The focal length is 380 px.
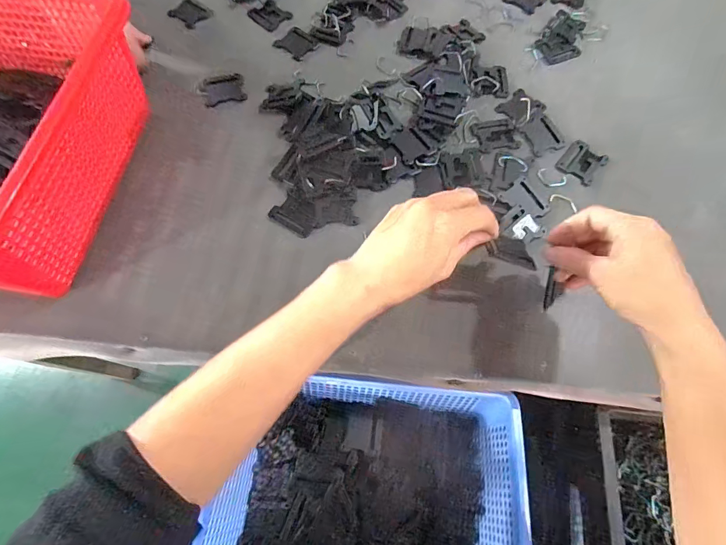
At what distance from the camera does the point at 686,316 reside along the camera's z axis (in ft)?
0.819

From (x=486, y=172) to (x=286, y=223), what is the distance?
23.2 cm

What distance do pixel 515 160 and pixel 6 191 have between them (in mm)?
470

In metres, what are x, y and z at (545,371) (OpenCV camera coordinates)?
(0.173, 0.094, 0.364)

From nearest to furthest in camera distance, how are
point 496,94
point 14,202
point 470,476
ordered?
1. point 14,202
2. point 470,476
3. point 496,94

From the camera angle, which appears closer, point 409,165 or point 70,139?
point 70,139

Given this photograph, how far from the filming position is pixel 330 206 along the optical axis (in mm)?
415

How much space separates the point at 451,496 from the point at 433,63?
52.7 centimetres

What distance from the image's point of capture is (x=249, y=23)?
537 millimetres

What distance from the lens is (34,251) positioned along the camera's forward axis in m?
0.328

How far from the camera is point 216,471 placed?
25.3 centimetres

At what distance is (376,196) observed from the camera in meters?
0.424

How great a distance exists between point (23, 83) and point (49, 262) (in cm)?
24.1

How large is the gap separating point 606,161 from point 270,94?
415mm

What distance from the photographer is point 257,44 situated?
523mm

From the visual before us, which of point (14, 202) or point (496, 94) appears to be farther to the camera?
point (496, 94)

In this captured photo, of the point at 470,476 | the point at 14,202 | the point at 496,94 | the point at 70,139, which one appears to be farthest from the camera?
the point at 496,94

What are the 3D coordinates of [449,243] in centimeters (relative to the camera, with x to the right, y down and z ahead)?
(6.3, -2.1, 27.7)

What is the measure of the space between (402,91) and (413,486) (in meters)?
0.468

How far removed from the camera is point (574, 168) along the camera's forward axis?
1.466ft

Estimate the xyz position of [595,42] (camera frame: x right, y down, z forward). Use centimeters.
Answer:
(32.0, -31.6, 52.8)

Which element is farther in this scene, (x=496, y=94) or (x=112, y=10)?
(x=496, y=94)

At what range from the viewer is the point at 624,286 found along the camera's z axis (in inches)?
10.71
